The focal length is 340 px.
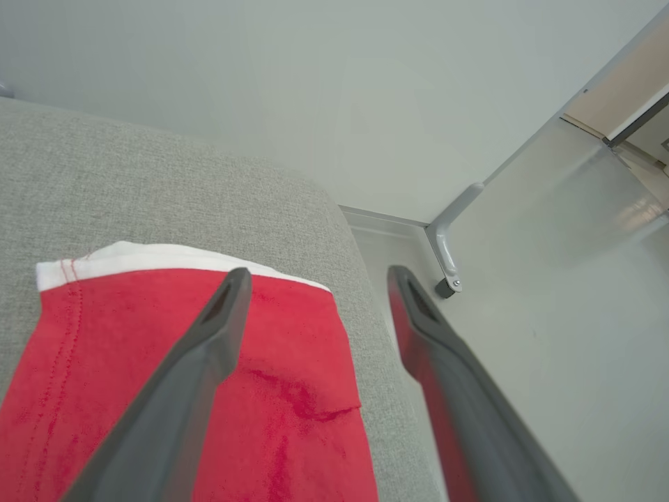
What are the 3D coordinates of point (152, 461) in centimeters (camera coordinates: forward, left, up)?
(5.4, 3.0, -3.5)

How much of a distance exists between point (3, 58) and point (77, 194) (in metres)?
0.45

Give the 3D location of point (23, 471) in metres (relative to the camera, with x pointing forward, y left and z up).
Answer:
(0.110, 0.112, -0.080)

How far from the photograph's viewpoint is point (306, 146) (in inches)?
26.83

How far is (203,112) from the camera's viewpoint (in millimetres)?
572

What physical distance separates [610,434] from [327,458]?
3.683ft

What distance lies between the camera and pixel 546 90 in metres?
0.70

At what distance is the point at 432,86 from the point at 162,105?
0.47 metres

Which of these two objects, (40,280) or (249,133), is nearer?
(40,280)

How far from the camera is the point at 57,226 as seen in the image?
0.596 feet

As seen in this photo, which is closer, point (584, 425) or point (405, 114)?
point (405, 114)

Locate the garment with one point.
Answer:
[139, 362]

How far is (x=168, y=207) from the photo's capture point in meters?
0.23

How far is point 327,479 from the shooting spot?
0.513 ft

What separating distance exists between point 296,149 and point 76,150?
1.614 feet

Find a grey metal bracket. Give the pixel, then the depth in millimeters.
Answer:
[443,245], 982 millimeters

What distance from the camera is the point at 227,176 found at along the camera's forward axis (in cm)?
28.5

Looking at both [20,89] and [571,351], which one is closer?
[20,89]

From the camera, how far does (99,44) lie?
0.45 metres
